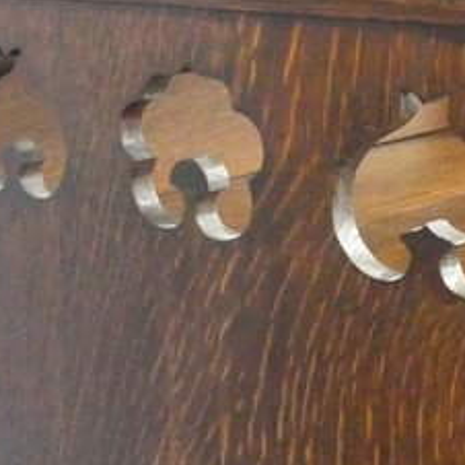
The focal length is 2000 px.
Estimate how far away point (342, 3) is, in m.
0.641
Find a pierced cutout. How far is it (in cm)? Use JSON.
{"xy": [433, 204], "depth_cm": 97.6}
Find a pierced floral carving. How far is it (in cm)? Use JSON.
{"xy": [192, 155], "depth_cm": 82.7}
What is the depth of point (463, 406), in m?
0.648
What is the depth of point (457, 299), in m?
0.642
